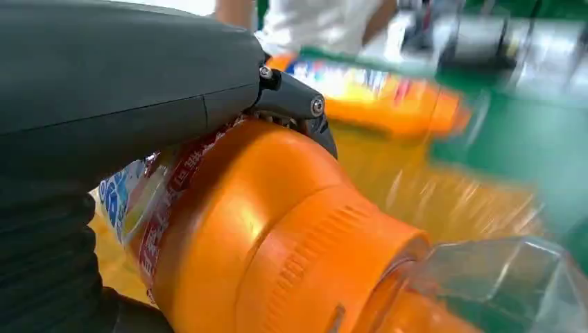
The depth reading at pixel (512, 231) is 26.2 centimetres.
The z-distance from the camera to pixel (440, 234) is 26.1 centimetres.
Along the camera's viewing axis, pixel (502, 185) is 31.3 centimetres out.
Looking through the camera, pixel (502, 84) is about 52.6 centimetres away.
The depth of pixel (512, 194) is 30.0 centimetres.
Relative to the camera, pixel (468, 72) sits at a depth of 51.4 centimetres.
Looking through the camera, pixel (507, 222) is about 27.0 centimetres away.
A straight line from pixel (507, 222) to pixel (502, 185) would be 5.8 centimetres long.
